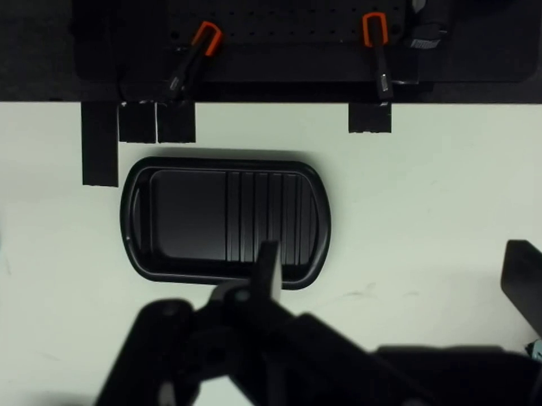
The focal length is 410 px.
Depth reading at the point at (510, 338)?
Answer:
Roughly 474 mm.
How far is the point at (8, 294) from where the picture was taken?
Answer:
Maybe 606 mm.
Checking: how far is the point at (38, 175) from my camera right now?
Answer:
It's 574 mm away.
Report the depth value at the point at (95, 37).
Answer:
The point at (95, 37) sits about 562 mm away.
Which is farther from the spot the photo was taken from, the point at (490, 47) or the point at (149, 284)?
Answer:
I'd go with the point at (149, 284).
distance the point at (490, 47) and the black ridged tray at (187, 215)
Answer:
It comes to 419 mm.
